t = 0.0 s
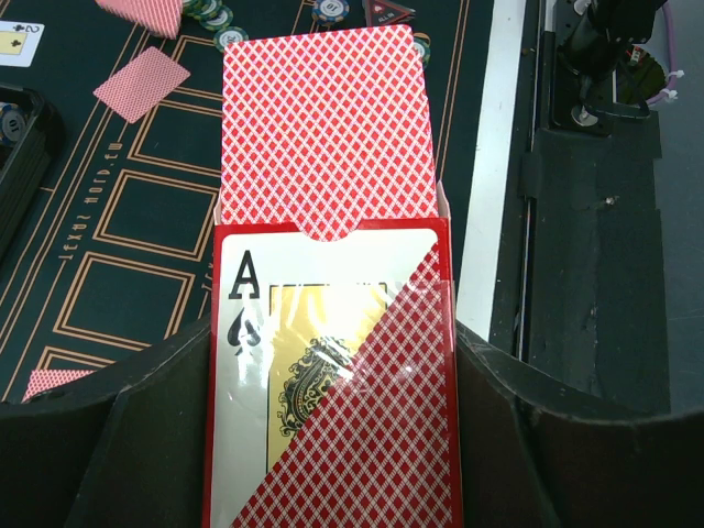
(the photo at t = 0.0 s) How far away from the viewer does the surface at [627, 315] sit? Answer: 41 cm or so.
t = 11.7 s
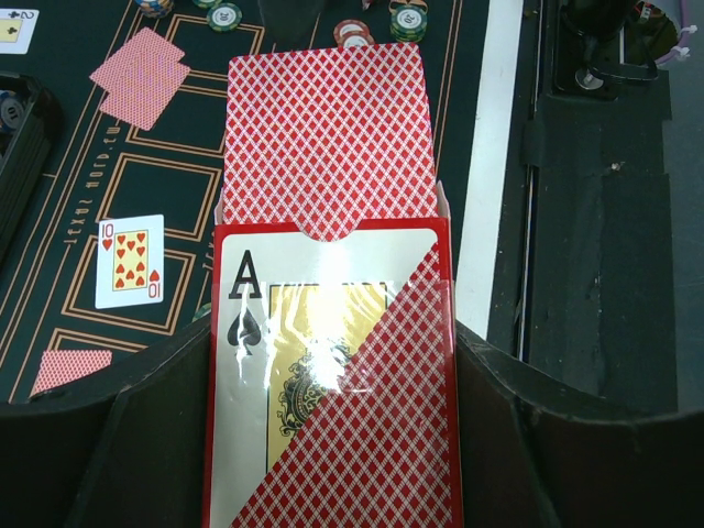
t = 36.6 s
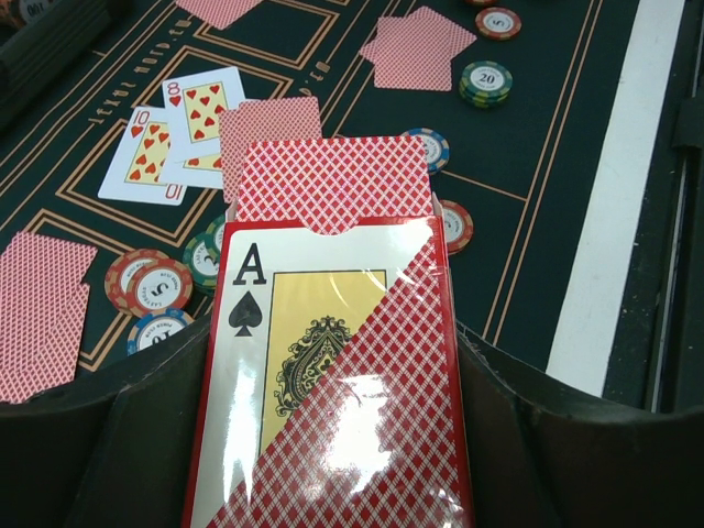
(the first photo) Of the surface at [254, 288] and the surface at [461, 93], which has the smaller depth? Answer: Pretty sure it's the surface at [254, 288].
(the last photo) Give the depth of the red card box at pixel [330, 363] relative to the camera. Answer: Depth: 11 cm.
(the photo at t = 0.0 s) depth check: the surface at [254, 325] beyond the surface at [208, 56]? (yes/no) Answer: no
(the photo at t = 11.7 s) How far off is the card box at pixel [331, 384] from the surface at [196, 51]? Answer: It comes to 49 cm.
